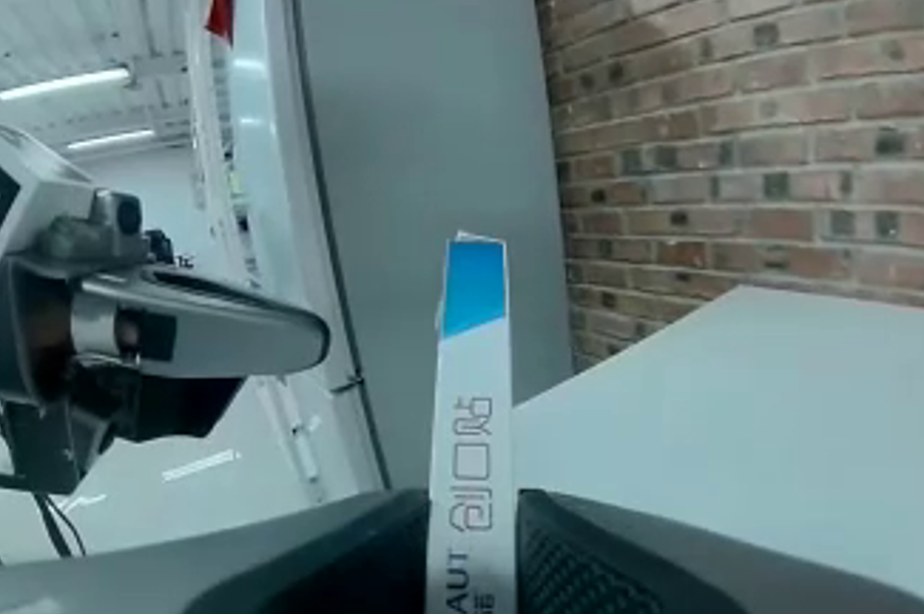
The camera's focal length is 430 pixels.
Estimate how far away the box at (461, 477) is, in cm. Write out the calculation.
Real size ≈ 2.1 cm
Edges: (430, 477), (513, 477)
Apparent size = 513 − 430 = 83 px
Distance = focal length × real size / apparent size = 430 × 2.1 / 83 = 10.9 cm
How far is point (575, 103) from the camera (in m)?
0.883
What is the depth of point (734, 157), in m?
0.641
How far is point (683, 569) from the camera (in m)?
0.061
